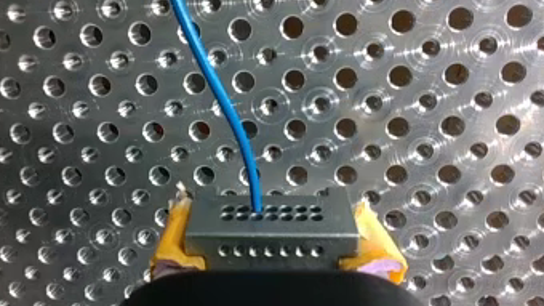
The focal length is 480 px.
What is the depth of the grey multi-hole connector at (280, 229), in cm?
12.3
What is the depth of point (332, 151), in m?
0.196
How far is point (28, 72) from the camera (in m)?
0.201
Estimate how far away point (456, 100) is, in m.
0.184
